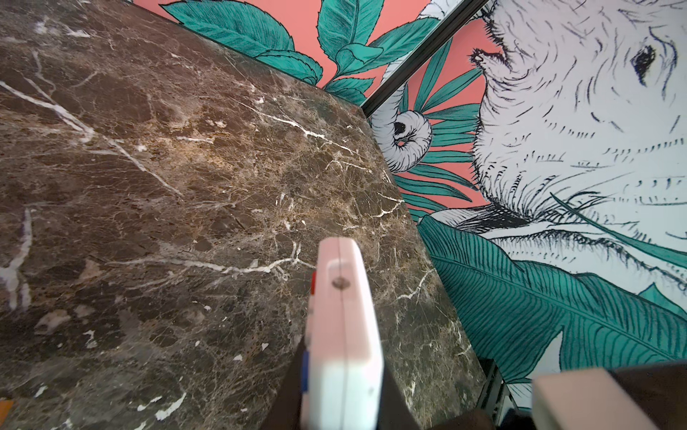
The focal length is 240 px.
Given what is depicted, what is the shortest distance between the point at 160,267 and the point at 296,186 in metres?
0.215

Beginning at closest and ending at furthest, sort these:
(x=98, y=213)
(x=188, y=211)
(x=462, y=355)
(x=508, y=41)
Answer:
(x=98, y=213)
(x=188, y=211)
(x=462, y=355)
(x=508, y=41)

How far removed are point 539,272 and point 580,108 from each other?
0.319m

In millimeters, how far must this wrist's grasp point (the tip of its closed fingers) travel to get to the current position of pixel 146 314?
198

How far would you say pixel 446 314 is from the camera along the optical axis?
1.745 ft

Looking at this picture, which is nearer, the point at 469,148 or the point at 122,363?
the point at 122,363

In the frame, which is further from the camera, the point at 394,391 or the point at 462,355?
the point at 462,355

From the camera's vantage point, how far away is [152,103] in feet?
0.953

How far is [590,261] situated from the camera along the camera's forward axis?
0.467 meters

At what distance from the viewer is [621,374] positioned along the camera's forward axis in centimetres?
8.4

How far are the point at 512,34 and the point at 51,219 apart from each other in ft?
2.641

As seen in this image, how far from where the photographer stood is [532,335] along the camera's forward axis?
531mm

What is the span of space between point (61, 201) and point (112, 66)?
0.170 m

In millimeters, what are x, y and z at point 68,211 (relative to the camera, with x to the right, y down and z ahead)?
(-223, 4, 200)

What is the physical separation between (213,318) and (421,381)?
34.2 centimetres

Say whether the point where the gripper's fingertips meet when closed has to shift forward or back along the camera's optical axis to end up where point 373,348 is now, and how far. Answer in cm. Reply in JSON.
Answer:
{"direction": "back", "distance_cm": 4.6}

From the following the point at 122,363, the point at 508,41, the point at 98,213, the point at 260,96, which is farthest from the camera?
the point at 508,41

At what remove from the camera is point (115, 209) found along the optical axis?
22.2cm

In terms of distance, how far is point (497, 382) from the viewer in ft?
1.780

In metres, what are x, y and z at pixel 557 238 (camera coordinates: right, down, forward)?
(0.458, 0.059, 0.497)

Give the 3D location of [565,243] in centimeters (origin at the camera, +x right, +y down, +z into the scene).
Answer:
(46.7, 6.8, 49.0)

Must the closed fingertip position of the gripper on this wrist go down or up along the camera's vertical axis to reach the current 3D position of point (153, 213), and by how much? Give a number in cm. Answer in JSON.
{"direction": "up", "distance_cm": 4.5}

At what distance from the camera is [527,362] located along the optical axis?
1.766 feet

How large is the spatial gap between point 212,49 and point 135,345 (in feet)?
1.350

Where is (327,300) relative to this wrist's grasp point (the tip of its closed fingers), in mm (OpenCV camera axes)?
(-1, -30, -36)

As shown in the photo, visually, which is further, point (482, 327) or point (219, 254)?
point (482, 327)

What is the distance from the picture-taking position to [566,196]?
19.17 inches
